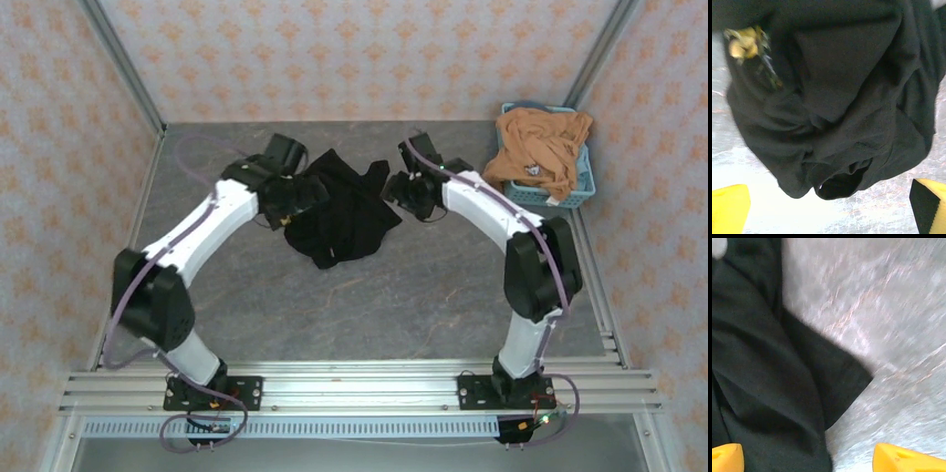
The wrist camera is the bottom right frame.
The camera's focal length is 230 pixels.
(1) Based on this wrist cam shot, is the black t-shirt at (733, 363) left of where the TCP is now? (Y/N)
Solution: Y
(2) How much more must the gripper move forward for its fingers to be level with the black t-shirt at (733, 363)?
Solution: 83 mm.
